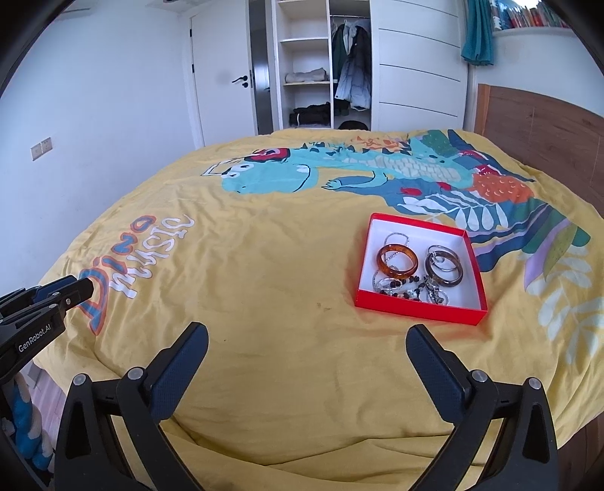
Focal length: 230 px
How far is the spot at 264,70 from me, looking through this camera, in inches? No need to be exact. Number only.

62

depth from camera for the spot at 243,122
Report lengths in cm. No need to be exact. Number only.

178

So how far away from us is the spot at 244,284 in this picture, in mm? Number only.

366

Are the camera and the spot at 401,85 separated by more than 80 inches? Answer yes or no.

no

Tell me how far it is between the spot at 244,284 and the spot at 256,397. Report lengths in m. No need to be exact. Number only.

0.19

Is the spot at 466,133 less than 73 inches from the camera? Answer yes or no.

yes

